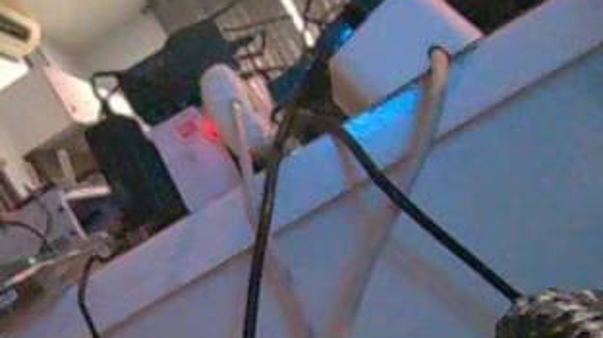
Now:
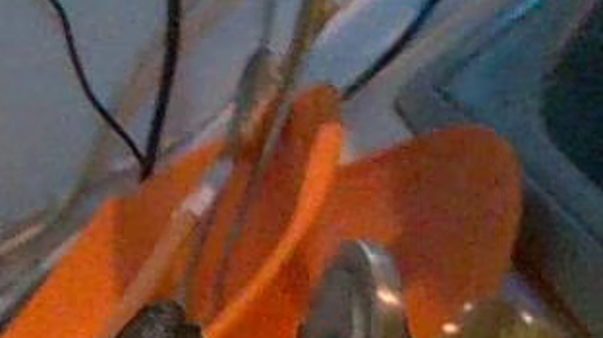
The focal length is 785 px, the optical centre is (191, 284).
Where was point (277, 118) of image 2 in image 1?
out of view
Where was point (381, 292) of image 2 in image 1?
out of view
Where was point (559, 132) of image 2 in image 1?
out of view
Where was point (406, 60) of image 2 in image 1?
out of view
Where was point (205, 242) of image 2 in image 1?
out of view
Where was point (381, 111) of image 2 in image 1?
out of view
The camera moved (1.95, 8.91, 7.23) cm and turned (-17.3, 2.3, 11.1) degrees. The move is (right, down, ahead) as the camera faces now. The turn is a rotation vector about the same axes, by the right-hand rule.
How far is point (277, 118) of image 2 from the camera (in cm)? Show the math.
Match in image 1: out of view, so can't triangulate
Depth by eye ≈ 28.0 cm
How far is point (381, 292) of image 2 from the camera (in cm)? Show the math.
Match in image 1: out of view, so can't triangulate
Depth by eye ≈ 7.3 cm
